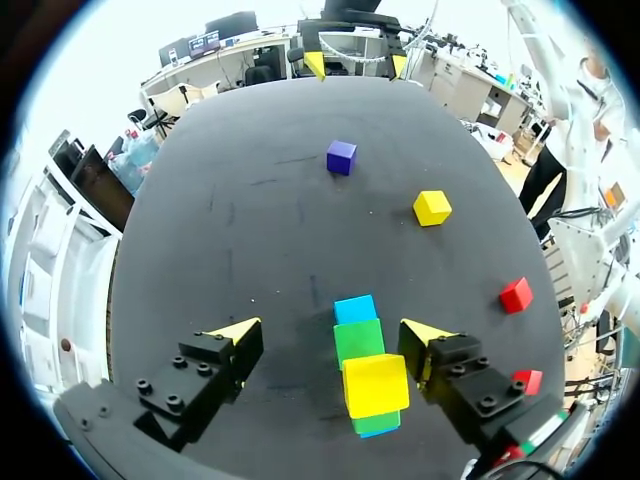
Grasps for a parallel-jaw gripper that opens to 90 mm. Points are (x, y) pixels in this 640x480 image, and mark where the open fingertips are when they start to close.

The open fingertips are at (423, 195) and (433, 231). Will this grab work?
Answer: Yes

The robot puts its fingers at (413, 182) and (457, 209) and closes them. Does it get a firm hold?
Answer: No

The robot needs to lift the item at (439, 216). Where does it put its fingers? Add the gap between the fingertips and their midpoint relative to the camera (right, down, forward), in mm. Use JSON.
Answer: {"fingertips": [[414, 188], [439, 241]], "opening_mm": 77, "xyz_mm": [116, -38, 231]}

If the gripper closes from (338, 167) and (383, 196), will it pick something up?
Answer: No

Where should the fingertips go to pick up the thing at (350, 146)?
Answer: [[321, 158], [360, 168]]

